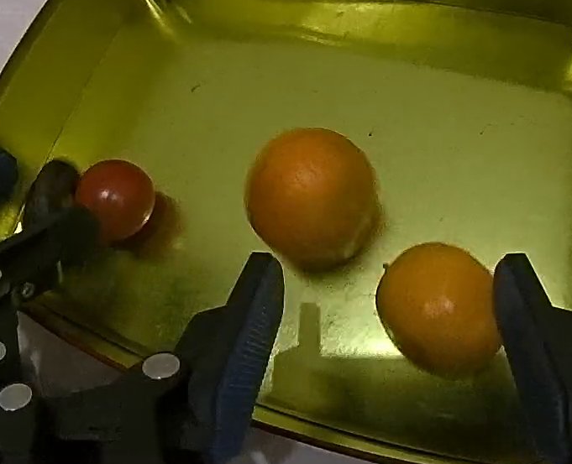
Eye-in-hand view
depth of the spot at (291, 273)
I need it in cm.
18.3 cm
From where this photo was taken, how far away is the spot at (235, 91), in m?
0.216 m
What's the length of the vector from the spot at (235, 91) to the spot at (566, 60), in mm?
140 mm
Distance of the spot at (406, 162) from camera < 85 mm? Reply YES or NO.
NO
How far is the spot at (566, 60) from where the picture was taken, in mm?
177 mm
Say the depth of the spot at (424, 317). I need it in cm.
13.4 cm
